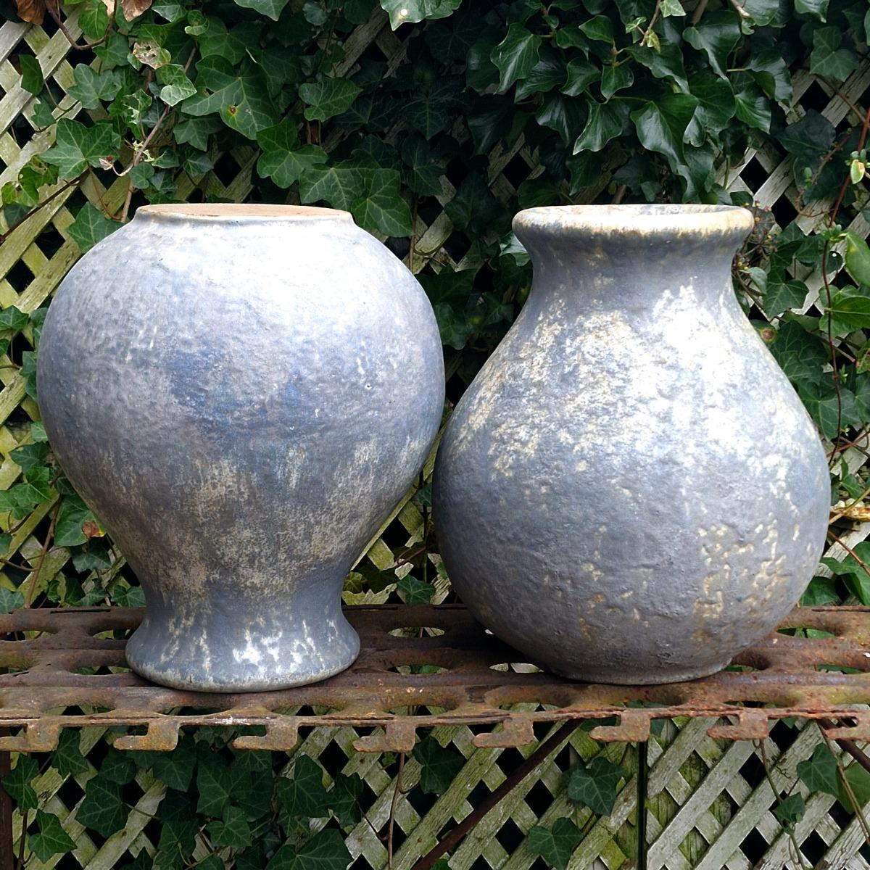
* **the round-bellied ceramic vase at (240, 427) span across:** 0.3 m
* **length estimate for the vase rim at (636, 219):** 0.2 m
